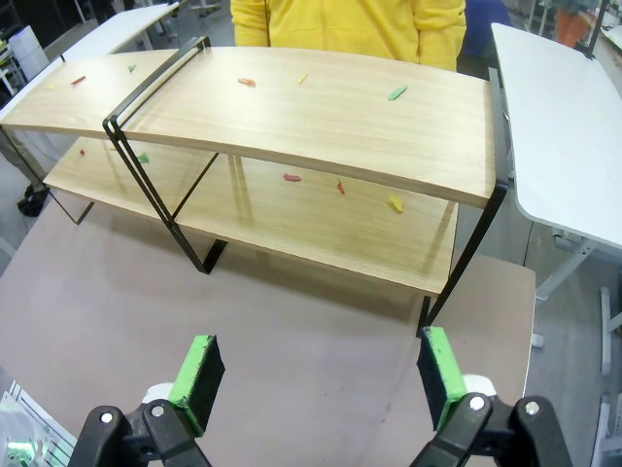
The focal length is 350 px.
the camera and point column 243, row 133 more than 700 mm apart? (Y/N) N.
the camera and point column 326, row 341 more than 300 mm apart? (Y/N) Y.
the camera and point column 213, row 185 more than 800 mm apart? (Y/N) N.
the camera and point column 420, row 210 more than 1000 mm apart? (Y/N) N.
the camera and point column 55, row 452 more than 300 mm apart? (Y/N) Y.
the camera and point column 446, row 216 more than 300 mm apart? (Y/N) Y.
